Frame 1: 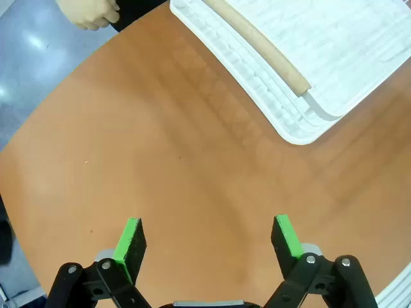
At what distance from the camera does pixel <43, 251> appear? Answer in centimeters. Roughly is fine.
32 centimeters
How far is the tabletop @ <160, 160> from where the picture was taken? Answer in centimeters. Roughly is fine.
31 centimeters
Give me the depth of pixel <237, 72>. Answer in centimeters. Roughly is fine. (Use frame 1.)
30 centimeters
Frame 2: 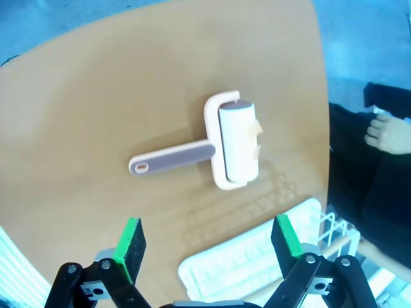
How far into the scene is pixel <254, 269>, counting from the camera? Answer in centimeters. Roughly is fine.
43 centimeters
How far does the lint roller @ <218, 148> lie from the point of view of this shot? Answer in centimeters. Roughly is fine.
30 centimeters
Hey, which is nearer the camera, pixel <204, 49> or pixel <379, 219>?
Pixel <204, 49>
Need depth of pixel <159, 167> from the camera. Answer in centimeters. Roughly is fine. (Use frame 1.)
31 centimeters
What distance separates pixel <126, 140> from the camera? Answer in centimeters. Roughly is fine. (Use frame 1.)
32 centimeters
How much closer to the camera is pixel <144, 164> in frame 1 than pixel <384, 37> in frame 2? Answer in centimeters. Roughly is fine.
115 centimeters
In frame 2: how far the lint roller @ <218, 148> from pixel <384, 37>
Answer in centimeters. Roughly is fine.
228 centimeters
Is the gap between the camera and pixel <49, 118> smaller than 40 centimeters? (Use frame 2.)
Yes
